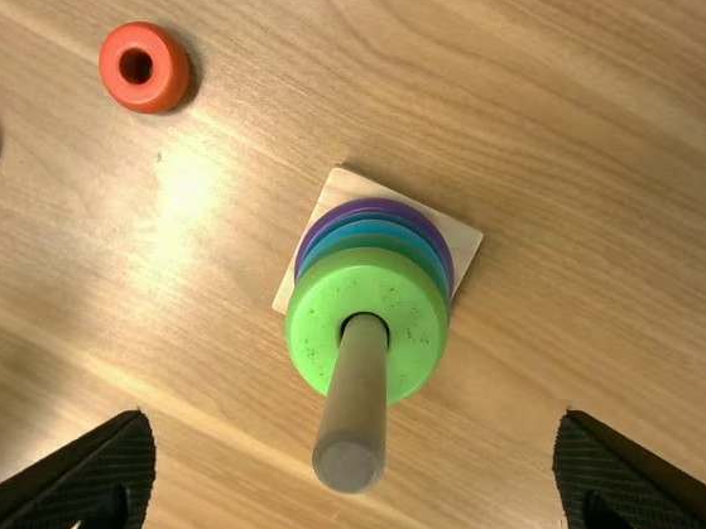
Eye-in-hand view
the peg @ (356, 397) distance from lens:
4.1 inches.
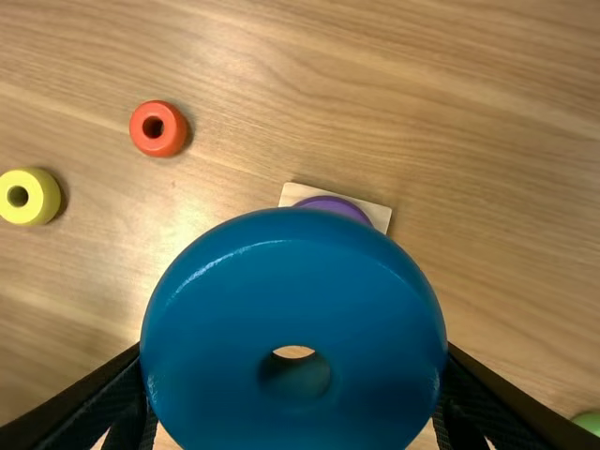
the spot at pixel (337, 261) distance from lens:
2.6 inches.
